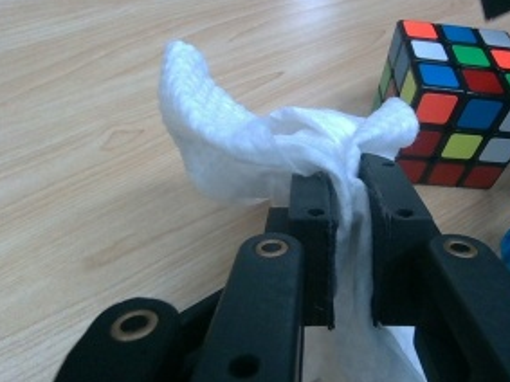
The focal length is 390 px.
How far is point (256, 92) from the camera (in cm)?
22.7
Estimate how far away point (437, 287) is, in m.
0.067
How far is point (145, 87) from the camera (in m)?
0.220
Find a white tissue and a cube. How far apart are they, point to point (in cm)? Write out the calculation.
White tissue: pixel (244, 150), depth ≈ 10.9 cm
Cube: pixel (456, 71), depth ≈ 16.0 cm
Gap across the image ≈ 8.7 cm
Depth gap = 16.0 − 10.9 = 5.1 cm
Total distance = √(gap across the image² + depth gap²) = √(8.7² + 5.1²) = 10.1 cm
